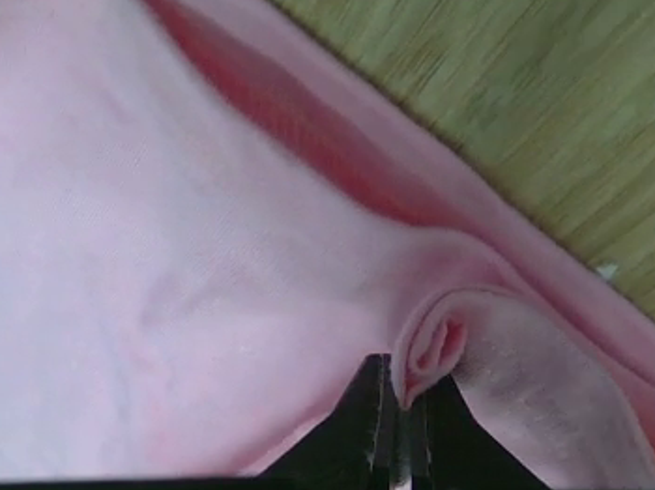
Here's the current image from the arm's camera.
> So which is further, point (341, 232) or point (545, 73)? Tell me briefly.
Farther: point (341, 232)
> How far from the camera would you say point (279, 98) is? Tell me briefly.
Around 13 centimeters.
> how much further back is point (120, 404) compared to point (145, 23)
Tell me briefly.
Around 10 centimeters deeper.
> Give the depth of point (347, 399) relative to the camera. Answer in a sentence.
The camera is 11 centimeters from point (347, 399).
